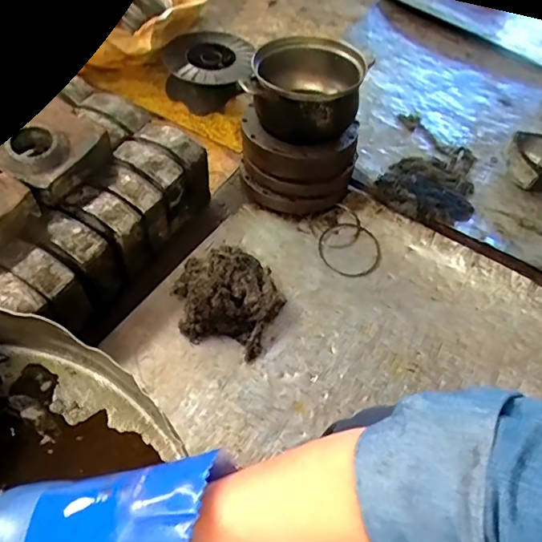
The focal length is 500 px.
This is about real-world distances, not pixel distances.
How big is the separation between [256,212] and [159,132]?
0.252 metres

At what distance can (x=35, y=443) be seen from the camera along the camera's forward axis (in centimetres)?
52.0

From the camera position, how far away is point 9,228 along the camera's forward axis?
0.834 metres

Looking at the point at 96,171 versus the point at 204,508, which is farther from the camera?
the point at 96,171

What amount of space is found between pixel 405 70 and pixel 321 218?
0.610 meters

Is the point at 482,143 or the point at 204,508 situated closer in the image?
the point at 204,508

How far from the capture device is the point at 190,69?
50.61 inches

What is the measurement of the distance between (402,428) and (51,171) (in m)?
0.801

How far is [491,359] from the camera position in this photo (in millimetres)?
888

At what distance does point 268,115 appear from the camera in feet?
3.260

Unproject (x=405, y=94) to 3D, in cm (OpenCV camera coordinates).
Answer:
(34.2, -45.0, 128.4)

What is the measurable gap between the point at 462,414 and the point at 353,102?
31.31 inches

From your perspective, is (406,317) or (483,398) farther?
(406,317)

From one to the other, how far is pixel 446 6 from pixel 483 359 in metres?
1.221

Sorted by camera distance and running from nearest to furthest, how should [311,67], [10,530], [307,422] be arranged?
[10,530] → [307,422] → [311,67]

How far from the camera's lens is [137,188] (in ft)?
3.047

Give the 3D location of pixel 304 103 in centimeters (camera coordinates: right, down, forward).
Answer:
(6.1, -30.7, 92.2)

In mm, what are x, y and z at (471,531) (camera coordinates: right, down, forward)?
(98, 127, 246)

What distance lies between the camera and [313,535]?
0.282 meters

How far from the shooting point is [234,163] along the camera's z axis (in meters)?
1.188

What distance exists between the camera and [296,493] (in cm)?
28.2

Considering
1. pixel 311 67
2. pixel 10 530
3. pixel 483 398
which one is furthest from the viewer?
pixel 311 67

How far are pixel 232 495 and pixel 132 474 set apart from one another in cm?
6.7
